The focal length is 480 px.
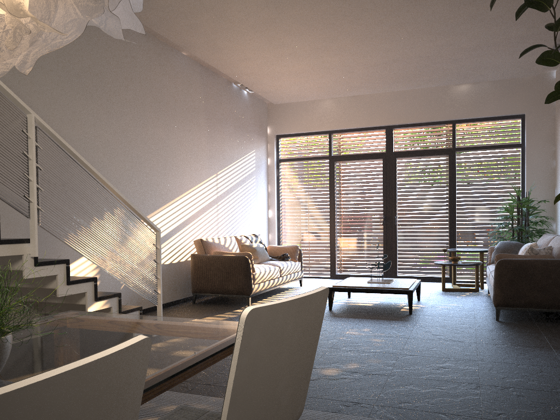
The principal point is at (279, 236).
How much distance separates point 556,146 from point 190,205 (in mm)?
5980

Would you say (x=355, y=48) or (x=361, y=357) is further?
(x=355, y=48)

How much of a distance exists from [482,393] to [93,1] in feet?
9.89

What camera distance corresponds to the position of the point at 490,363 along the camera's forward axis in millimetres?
3733

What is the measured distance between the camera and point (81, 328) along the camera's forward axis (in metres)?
1.84

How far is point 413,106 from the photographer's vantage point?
8.79 meters

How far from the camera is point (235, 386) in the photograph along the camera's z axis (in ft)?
3.58

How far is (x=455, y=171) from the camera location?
8.67 m

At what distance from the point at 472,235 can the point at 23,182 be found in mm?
7469

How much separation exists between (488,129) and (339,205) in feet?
9.71

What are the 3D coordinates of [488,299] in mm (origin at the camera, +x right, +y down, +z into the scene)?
(2906, 884, 6763)

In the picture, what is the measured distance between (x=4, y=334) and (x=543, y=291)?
5.21 m

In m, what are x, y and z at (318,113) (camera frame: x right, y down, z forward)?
(0.74, -2.40, 9.44)

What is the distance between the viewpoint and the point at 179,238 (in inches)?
268

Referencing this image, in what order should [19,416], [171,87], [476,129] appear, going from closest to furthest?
1. [19,416]
2. [171,87]
3. [476,129]

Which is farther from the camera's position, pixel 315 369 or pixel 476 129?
pixel 476 129

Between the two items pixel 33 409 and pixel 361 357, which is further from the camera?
pixel 361 357

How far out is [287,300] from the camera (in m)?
1.18

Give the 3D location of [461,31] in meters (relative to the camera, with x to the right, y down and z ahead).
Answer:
(2.22, -2.50, 5.91)

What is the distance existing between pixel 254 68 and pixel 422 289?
173 inches

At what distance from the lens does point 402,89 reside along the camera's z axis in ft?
27.7

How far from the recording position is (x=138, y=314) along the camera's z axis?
14.9 ft

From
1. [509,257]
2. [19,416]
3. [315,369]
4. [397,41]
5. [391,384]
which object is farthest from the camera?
[397,41]
